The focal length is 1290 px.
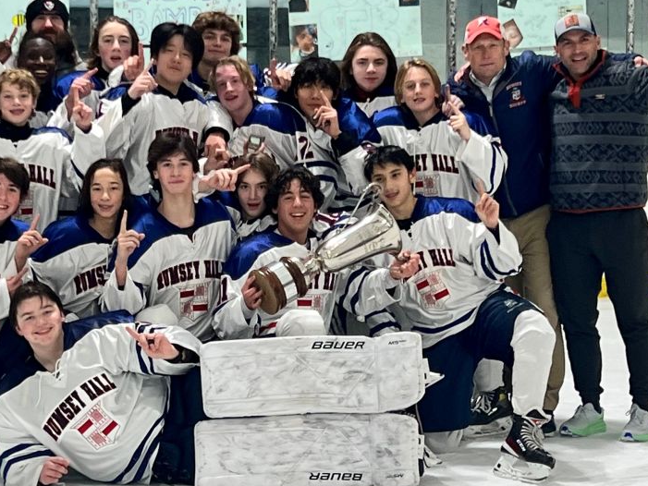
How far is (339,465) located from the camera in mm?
3528

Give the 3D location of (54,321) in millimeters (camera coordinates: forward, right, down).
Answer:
(3508, -740, 215)

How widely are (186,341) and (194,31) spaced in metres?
1.21

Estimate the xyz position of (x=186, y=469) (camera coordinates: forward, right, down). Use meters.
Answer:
(3.56, -0.38, 0.63)

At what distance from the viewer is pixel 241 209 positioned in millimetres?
4038

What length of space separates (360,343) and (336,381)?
4.8 inches

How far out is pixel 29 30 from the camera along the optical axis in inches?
174

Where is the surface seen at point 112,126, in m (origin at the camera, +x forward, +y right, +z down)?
(4.02, -0.67, -0.37)

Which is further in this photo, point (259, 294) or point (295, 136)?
point (295, 136)

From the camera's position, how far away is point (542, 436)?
390cm

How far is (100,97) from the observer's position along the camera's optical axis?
14.0ft

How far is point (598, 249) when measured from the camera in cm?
424

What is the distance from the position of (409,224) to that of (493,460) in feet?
2.47

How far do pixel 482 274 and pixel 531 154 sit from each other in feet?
2.06

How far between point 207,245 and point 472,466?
1015mm

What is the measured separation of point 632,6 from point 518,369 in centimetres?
418

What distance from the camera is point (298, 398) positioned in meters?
3.51

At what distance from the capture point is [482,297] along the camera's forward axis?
3988 millimetres

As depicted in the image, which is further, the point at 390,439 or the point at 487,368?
the point at 487,368

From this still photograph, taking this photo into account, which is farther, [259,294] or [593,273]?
[593,273]

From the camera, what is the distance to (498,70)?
440cm
